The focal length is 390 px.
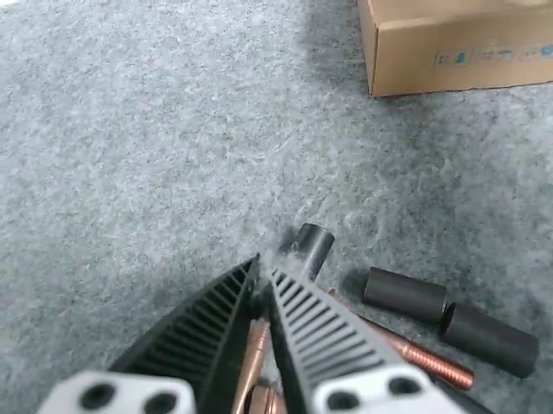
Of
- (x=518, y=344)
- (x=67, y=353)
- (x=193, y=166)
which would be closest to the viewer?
(x=518, y=344)

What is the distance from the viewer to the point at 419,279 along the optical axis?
0.604 ft

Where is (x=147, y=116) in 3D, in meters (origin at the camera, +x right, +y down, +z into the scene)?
(-0.085, -0.059, 0.258)

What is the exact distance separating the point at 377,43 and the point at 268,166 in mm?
87

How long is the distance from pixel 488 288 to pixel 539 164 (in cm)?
7.6

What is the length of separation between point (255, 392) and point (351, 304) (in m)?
0.06

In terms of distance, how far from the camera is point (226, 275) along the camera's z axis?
0.12 m

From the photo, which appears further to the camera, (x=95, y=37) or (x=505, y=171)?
(x=95, y=37)

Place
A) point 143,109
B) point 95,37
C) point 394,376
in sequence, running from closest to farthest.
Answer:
point 394,376
point 143,109
point 95,37

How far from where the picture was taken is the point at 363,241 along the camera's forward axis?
197 millimetres

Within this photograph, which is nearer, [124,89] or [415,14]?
[415,14]

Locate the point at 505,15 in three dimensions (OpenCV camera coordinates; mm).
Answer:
(110, -91, 187)

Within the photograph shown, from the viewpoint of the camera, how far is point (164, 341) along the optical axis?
0.09 metres

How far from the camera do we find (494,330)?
158 mm

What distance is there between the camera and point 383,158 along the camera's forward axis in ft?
0.71

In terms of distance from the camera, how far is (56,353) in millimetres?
192

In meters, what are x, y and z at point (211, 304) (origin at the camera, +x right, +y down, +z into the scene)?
(-0.018, 0.026, 0.105)

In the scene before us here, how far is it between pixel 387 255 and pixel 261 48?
0.17 m

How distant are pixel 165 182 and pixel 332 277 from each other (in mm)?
113

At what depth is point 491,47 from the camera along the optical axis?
202 mm

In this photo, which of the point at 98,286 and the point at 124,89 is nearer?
the point at 98,286

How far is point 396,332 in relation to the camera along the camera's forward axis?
172 mm

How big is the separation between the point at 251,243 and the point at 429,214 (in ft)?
0.30
